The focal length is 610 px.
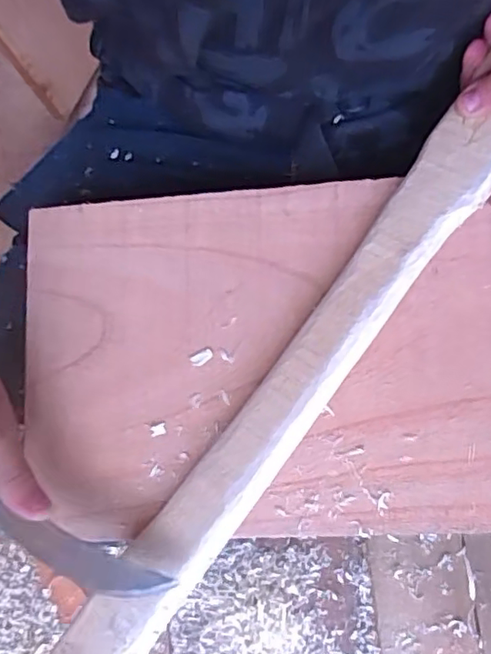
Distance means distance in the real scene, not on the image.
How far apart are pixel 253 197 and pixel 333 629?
1.207 feet

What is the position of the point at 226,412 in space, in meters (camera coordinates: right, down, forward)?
(-0.009, 0.052, 0.349)

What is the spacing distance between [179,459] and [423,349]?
153 millimetres

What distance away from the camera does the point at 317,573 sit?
51.3 cm

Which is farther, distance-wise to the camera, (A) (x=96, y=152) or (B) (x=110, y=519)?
(A) (x=96, y=152)

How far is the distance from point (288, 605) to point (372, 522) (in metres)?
0.23

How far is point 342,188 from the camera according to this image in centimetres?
36.8

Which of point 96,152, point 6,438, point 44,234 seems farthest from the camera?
point 96,152

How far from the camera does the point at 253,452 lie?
319 millimetres

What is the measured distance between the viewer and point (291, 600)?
1.647ft

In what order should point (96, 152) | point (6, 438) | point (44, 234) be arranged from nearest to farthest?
point (6, 438), point (44, 234), point (96, 152)

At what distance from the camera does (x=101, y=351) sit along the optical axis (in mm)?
378

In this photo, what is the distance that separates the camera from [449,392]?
1.058 ft

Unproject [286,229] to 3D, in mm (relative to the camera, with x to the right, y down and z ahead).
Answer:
(27, -55, 370)

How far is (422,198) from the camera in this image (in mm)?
329

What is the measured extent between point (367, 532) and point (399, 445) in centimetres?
5.1

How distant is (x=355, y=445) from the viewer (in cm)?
32.8

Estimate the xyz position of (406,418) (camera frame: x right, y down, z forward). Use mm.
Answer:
(91, 53, 325)

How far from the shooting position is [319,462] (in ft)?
1.08

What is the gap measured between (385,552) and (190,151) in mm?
365

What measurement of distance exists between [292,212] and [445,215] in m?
0.09

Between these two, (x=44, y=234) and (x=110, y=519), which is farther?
(x=44, y=234)
